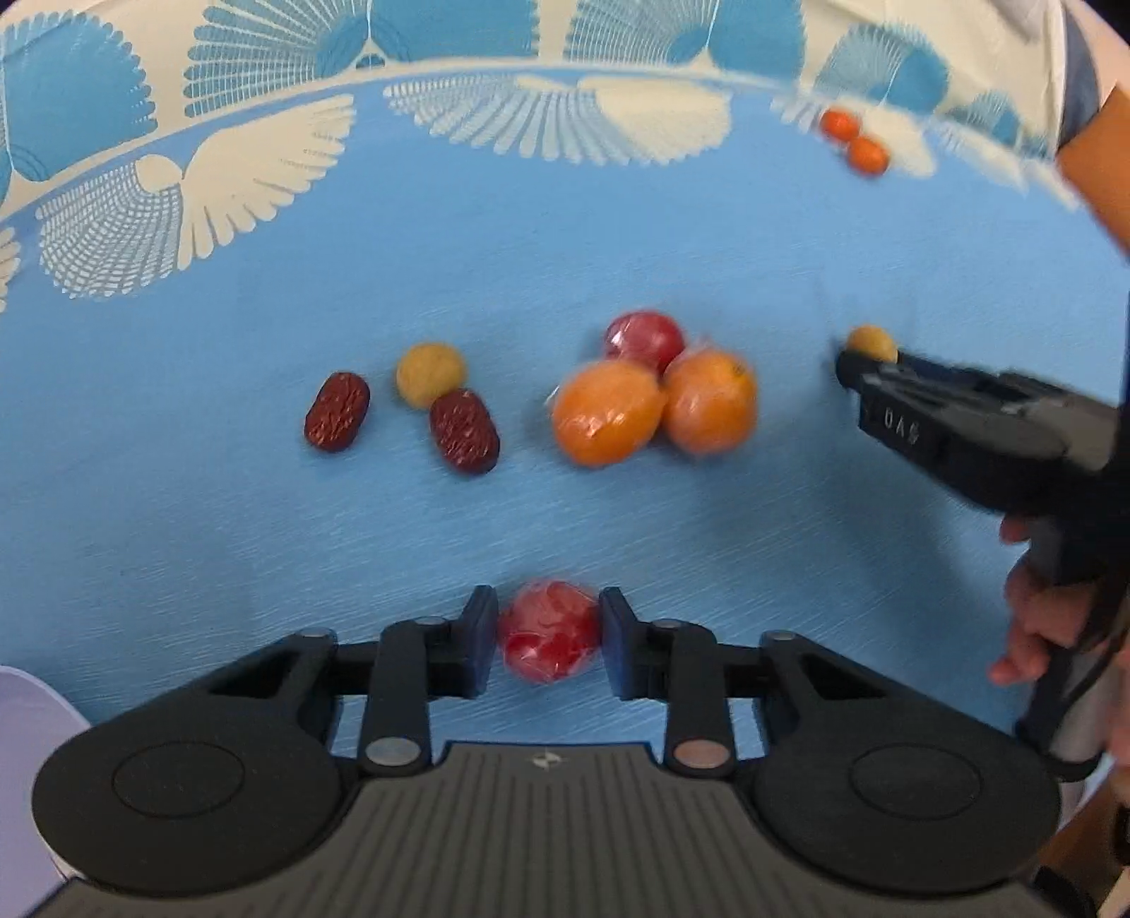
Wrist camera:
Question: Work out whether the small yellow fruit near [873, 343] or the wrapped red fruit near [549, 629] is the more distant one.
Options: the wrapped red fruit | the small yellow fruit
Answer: the small yellow fruit

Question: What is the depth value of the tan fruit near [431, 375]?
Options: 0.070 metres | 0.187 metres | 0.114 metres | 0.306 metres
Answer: 0.187 metres

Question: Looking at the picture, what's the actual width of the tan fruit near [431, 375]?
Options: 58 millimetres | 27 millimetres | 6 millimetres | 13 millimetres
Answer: 27 millimetres

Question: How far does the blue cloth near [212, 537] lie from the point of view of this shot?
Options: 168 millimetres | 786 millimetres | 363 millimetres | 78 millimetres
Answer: 168 millimetres

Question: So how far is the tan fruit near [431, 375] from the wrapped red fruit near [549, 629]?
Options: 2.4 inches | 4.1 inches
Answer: 4.1 inches

